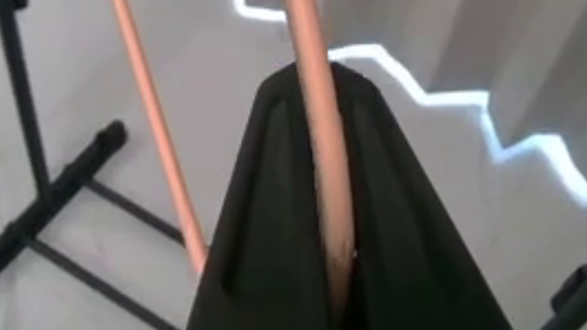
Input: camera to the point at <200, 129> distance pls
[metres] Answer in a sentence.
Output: The distance from the camera to the point at <200, 129> is 1.4 meters.
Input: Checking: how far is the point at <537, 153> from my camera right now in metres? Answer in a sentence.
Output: The point at <537, 153> lies at roughly 1.5 meters from the camera.
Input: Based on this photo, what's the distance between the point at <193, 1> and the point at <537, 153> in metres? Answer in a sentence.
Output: A string stretched from the point at <193, 1> to the point at <537, 153> would measure 0.8 meters.
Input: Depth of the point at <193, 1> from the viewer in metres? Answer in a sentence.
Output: The picture puts the point at <193, 1> at a depth of 1.6 meters.
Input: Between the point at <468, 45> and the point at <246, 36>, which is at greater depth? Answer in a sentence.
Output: When the point at <468, 45> and the point at <246, 36> are compared by camera distance, the farther is the point at <246, 36>.
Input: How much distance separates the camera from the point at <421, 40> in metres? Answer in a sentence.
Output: The point at <421, 40> sits 1.4 meters from the camera.
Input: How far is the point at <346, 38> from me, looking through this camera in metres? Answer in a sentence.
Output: Relative to the camera, the point at <346, 38> sits at a depth of 1.5 meters.
